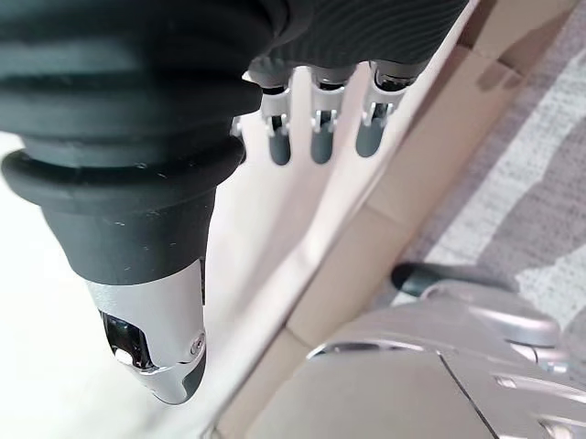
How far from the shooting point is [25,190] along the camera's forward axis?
4.7 cm

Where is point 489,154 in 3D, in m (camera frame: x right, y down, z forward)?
(0.368, -0.139, 0.509)

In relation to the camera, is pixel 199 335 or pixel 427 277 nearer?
pixel 199 335

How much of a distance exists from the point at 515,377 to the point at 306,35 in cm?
15.1

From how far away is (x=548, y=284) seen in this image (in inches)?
17.98

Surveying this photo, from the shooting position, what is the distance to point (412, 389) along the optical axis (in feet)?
0.342

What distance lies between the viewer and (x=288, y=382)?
0.123 m

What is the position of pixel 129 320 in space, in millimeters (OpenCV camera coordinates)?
(-32, 19, 62)

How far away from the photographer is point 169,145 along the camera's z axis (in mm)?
49

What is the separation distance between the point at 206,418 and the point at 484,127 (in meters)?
0.487

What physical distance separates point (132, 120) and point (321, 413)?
100mm

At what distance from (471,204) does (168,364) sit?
0.576 m

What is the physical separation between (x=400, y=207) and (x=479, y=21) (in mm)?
225

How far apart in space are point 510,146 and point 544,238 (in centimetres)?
16.3

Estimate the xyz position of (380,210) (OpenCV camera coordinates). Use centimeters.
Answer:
(12.6, -2.8, 36.0)

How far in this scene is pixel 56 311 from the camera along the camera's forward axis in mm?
267

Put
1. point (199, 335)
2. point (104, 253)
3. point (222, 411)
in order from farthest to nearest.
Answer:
point (222, 411) → point (199, 335) → point (104, 253)

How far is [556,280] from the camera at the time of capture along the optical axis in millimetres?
453

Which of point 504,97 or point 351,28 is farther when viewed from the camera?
point 504,97

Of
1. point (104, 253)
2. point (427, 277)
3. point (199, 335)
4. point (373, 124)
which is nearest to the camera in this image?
point (104, 253)

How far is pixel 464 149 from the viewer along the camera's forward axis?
34.4 centimetres

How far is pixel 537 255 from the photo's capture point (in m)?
0.465
